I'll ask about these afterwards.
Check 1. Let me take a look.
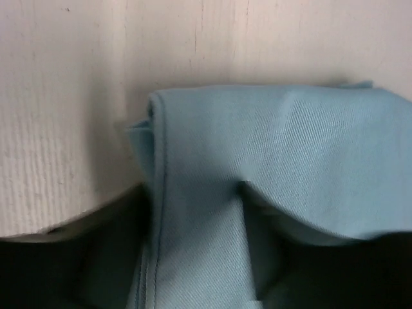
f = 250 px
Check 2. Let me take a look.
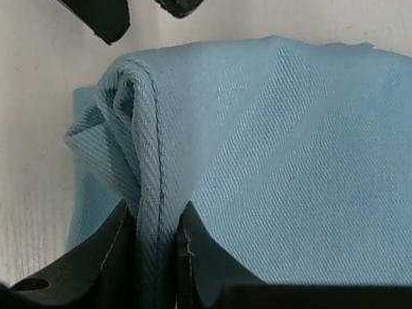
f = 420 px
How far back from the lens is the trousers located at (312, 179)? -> approx. 218mm
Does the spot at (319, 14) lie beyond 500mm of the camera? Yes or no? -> no
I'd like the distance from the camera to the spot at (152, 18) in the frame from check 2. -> approx. 238mm
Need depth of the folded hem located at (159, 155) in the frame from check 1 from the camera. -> approx. 121mm
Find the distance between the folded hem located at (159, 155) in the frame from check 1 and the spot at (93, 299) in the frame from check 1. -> approx. 64mm
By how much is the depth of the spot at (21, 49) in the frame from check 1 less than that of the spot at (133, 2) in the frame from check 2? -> 115mm
